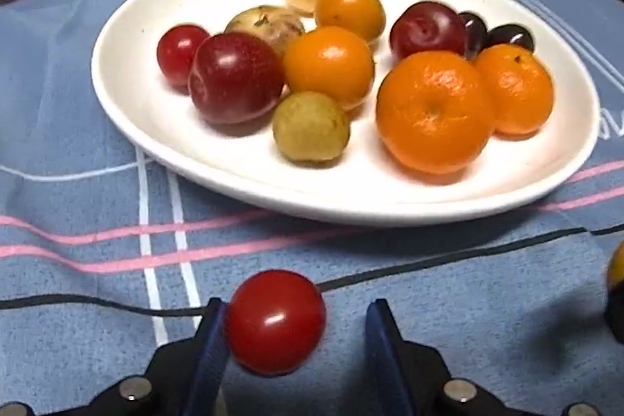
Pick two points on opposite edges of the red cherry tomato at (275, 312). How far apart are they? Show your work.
Physical size ≈ 3.0 cm
Edge pixels: (275, 269), (275, 376)
Size in the image = 376 - 269 = 107 px
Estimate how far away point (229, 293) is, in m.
0.13
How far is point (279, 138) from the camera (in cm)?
15.4
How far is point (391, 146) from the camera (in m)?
0.15
